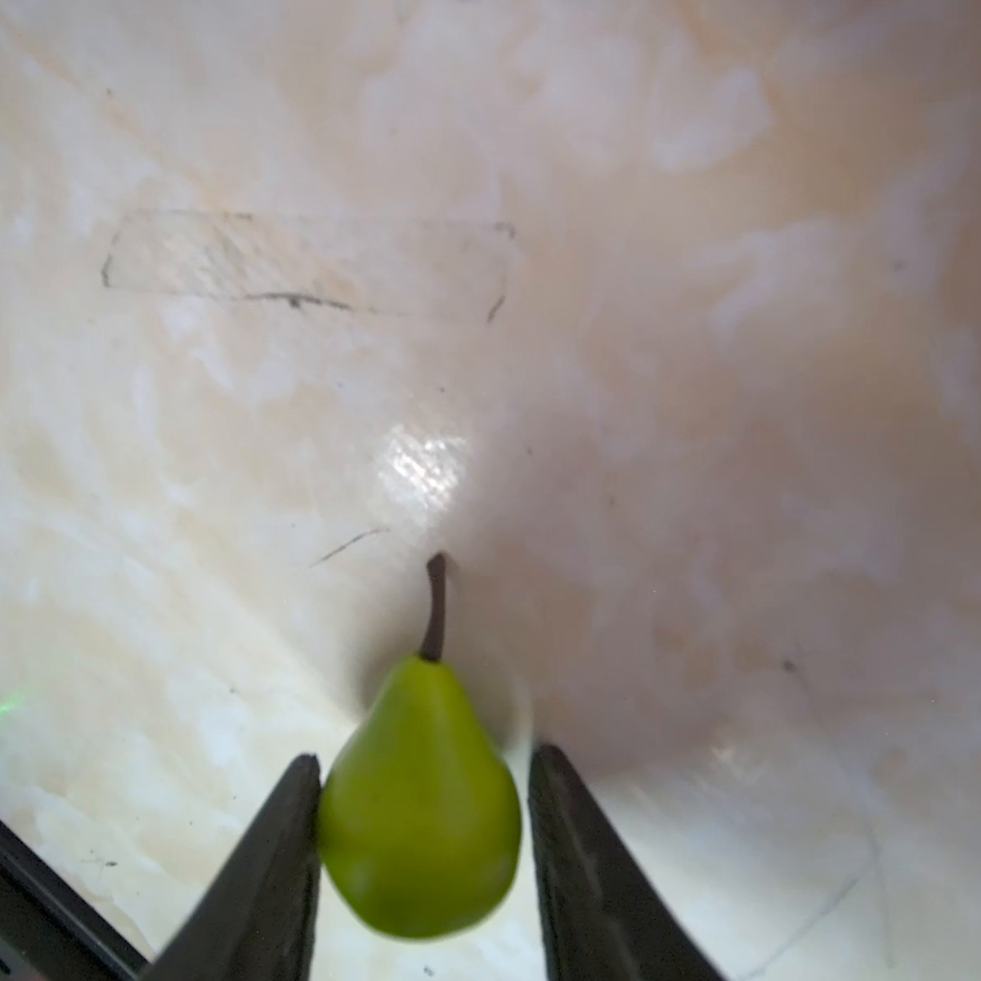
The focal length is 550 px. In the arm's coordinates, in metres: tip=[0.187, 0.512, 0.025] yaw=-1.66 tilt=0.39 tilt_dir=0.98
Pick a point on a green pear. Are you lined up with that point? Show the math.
Green pear: at (419, 816)
Where the gripper would land: (421, 780)
Offset right in the picture ≈ 0.006 m
Offset up in the picture ≈ 0.013 m, after correcting for the viewing angle (in raw pixels, the point is below the landing spot)
Picture right, in the arm's axes = (cos(yaw), sin(yaw)) = (cos(-1.66), sin(-1.66)) = (-0.089, -0.996)
Picture up, in the arm's axes = (-sin(yaw), cos(yaw)) = (0.996, -0.089)
Move = offset right · picture right + offset up · picture up = 0.006 · (-0.089, -0.996) + 0.013 · (0.996, -0.089) = (0.012, -0.007) m
New position = tip + move = (0.187, 0.512) + (0.012, -0.007) = (0.199, 0.505) m
Distance to move = √(0.012² + (-0.007)²) = 0.014 m
Lined up (within 0.02 m)? 0.014 < 0.02, so yes
